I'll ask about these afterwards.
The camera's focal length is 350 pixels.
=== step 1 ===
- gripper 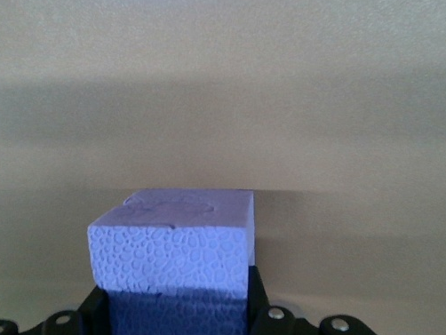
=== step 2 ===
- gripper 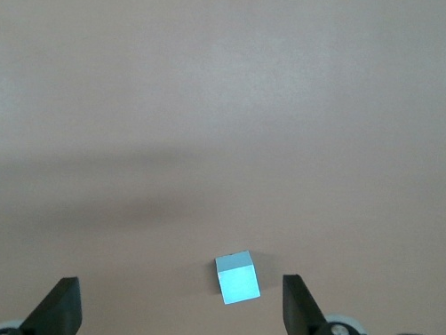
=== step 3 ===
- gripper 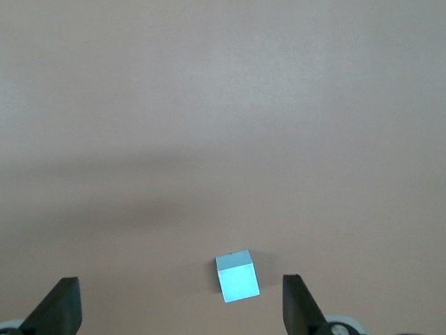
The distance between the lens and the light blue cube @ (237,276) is 589 mm.
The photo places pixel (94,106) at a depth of 579 mm.
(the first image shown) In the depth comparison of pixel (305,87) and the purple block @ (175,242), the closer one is the purple block @ (175,242).
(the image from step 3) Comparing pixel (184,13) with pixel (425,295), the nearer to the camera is pixel (184,13).
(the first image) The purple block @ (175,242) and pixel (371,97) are 105 mm apart.
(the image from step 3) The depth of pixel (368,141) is 619 mm.
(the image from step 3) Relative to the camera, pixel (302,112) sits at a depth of 603 mm.
